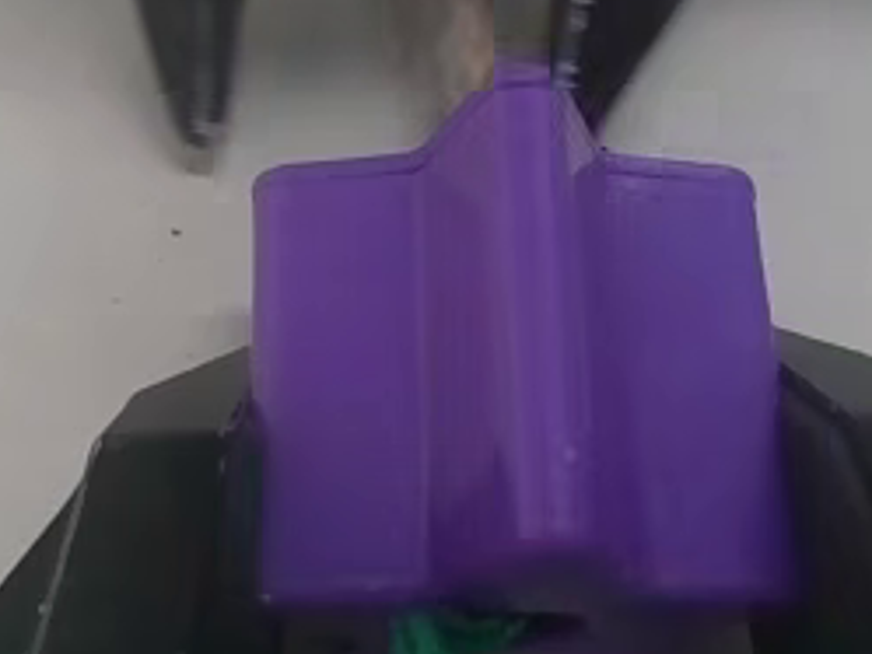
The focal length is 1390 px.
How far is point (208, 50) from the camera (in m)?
0.106
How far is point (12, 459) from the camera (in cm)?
9.6
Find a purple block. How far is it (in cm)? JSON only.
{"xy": [509, 347], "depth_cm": 7.4}
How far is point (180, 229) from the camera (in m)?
0.107
